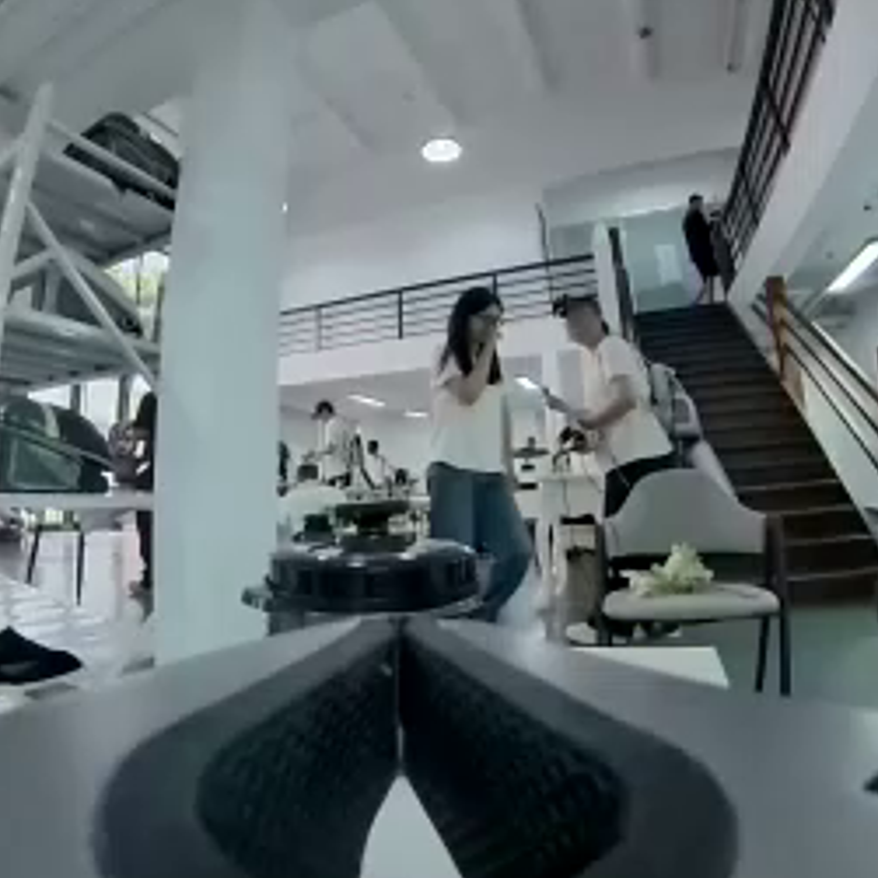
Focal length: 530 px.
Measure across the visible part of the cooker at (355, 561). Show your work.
Real size ≈ 22.8 cm
Edges: (268, 570), (470, 551)
Apparent size = √((470 - 268)² + (570 - 551)²) = 203 px
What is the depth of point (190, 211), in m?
1.41
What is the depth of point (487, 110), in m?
6.80
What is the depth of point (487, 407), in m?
2.16
